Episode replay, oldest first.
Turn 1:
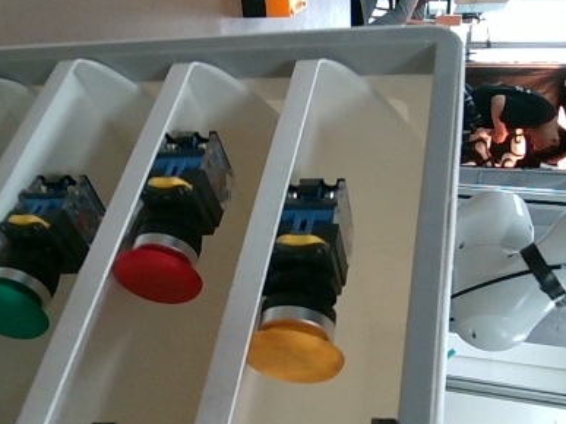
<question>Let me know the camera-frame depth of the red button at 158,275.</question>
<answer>About 23cm</answer>
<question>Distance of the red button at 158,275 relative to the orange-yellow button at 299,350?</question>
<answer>About 7cm</answer>
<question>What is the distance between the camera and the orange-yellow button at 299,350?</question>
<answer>About 20cm</answer>
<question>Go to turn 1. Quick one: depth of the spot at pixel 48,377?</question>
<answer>About 20cm</answer>
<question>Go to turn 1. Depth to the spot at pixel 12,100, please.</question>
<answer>About 32cm</answer>
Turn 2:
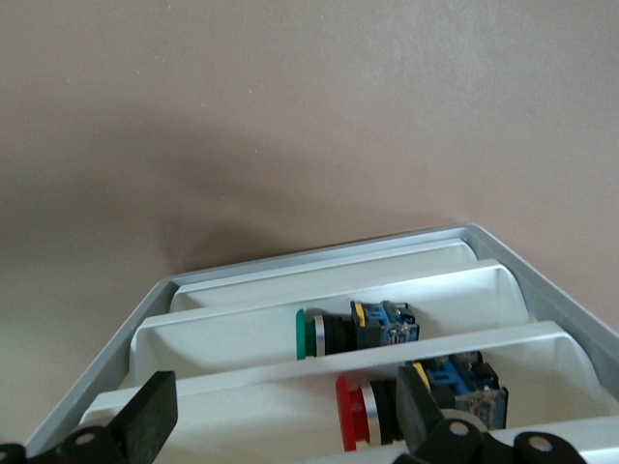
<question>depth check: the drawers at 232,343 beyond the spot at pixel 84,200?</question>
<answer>Nope</answer>
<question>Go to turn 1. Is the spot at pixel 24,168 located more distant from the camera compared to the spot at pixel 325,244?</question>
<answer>Yep</answer>
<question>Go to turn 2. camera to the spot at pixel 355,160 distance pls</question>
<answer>About 30cm</answer>
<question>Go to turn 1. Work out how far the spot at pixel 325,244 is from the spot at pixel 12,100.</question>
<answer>About 21cm</answer>
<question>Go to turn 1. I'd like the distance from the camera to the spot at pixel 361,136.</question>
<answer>About 28cm</answer>
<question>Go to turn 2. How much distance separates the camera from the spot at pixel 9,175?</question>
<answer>About 32cm</answer>
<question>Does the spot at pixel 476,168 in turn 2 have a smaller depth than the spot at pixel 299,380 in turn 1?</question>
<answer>Nope</answer>
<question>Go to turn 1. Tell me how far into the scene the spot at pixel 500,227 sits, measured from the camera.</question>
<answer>About 79cm</answer>
